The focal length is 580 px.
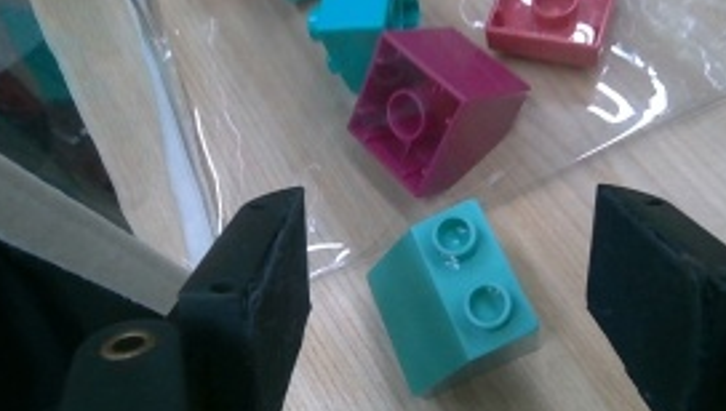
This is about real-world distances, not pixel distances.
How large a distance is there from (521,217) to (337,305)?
5.4 cm

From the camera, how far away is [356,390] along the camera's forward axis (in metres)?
0.147

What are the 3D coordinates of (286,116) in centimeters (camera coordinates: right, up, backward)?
(-2.3, 2.8, -18.2)

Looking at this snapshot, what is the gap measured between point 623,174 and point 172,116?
0.461 feet

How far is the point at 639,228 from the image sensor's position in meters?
0.082

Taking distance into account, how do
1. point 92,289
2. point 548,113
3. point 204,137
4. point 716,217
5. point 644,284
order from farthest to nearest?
point 92,289, point 204,137, point 548,113, point 716,217, point 644,284

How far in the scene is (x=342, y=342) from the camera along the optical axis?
0.152 m

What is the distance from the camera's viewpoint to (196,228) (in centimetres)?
17.2

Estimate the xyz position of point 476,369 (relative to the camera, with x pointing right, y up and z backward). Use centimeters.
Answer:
(2.6, -3.7, -12.9)

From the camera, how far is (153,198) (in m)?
0.184

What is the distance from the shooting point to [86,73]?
0.212 meters

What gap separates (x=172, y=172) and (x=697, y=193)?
0.151 meters

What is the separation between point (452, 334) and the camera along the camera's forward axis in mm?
119

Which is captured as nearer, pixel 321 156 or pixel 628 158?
pixel 628 158

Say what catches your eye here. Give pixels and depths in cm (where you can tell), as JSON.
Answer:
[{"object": "clear plastic bag", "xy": [692, 12]}, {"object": "small teal two-stud building brick", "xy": [452, 297], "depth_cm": 12.0}]

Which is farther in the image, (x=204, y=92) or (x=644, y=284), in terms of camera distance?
(x=204, y=92)

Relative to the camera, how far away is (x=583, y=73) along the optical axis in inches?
6.30

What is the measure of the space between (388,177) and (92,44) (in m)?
0.129
